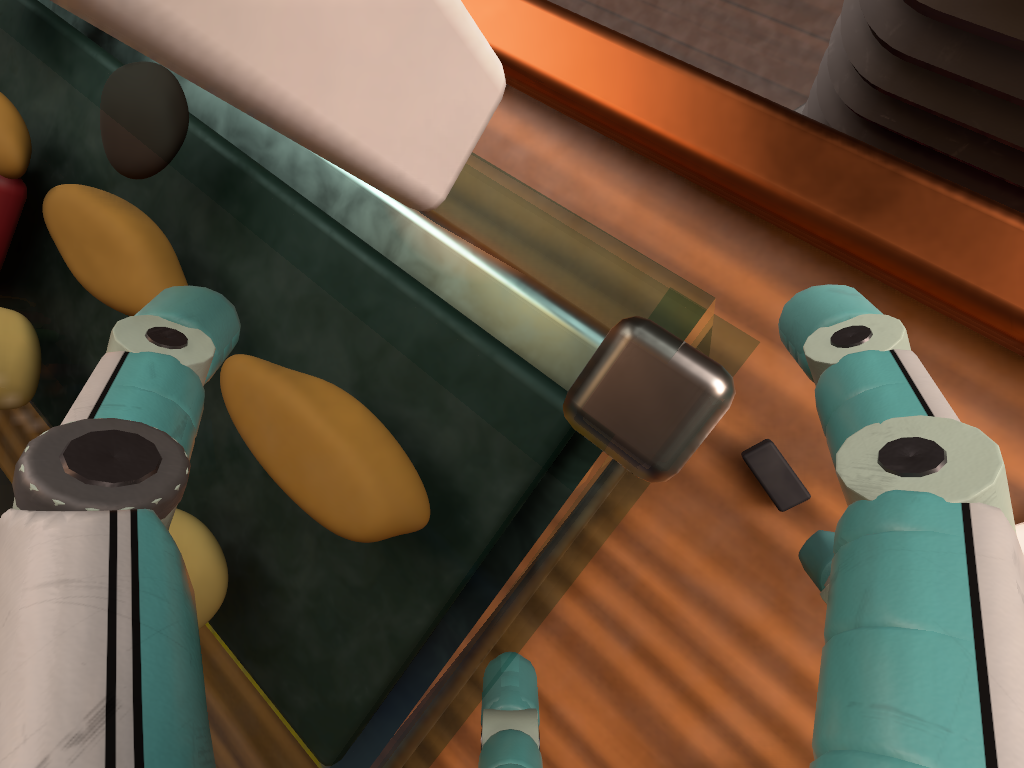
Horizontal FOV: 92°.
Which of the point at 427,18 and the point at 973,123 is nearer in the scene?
the point at 427,18

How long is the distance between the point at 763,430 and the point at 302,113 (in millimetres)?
424

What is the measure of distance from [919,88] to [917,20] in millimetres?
68

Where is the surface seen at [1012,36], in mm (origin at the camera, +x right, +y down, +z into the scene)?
(324, -225, 318)

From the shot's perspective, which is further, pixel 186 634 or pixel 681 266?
pixel 681 266

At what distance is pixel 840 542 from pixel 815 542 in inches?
4.46

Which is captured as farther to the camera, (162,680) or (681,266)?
(681,266)

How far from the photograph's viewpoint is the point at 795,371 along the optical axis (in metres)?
0.40

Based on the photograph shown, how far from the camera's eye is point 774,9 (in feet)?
4.36

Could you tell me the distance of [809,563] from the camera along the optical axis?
156mm

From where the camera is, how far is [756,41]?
134.4cm

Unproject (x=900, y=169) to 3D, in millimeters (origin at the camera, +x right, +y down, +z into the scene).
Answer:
(268, -148, 339)

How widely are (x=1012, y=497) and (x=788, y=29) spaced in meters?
1.47

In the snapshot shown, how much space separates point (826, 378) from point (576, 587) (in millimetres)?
424

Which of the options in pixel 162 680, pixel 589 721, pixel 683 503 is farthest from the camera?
pixel 589 721

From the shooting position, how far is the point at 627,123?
0.41 metres

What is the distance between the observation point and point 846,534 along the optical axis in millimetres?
64

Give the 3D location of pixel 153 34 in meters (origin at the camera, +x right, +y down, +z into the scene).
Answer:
(-0.033, -0.032, 0.045)

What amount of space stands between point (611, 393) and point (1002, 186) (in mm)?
611

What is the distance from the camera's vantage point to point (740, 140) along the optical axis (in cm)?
37.5

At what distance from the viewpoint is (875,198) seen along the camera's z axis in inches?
13.52

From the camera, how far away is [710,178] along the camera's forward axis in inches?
15.44

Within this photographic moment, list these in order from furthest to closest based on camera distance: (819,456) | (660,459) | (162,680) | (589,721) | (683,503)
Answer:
(589,721) → (683,503) → (819,456) → (660,459) → (162,680)
